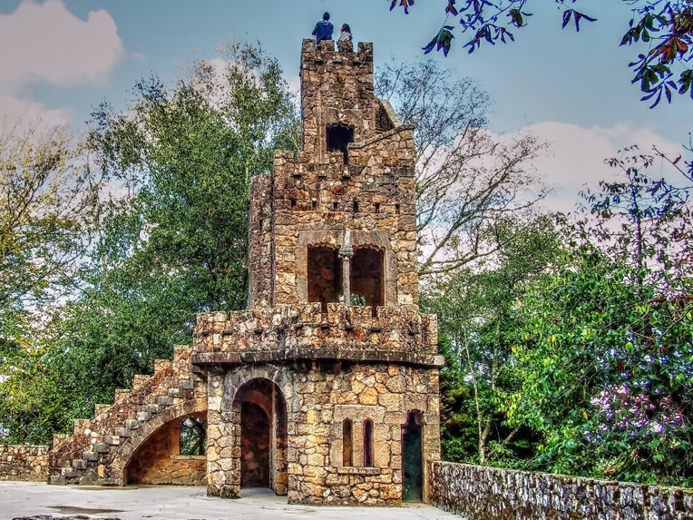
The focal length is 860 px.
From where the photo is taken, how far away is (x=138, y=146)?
2676cm

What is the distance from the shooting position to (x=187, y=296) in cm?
2382

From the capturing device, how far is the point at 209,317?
1505 cm

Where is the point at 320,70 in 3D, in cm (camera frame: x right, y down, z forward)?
(-66, -483, 2207)

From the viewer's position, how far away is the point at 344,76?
868 inches

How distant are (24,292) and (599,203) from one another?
1970 cm

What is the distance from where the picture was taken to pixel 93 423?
1890 cm

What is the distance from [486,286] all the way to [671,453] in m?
14.3

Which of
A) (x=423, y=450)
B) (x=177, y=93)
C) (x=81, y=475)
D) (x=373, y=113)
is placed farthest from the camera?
(x=177, y=93)

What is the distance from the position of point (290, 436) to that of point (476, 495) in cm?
346

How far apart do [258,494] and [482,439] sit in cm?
691

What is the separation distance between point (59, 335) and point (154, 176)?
17.8 ft

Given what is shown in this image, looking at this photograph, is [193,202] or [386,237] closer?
[386,237]

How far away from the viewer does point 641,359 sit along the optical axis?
10722mm

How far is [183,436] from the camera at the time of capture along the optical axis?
24.2m

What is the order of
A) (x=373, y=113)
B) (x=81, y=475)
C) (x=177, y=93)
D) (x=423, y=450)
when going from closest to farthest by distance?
(x=423, y=450) → (x=81, y=475) → (x=373, y=113) → (x=177, y=93)

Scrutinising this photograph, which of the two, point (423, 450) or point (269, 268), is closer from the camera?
point (423, 450)

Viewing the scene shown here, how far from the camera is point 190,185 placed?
973 inches

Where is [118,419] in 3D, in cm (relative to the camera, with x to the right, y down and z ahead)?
(-507, 354, 1885)

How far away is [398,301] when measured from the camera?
63.9 ft

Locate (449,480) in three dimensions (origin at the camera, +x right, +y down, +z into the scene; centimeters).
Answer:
(158, 339, 1324)

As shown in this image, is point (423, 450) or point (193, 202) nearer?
point (423, 450)

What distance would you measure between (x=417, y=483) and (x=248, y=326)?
404 centimetres
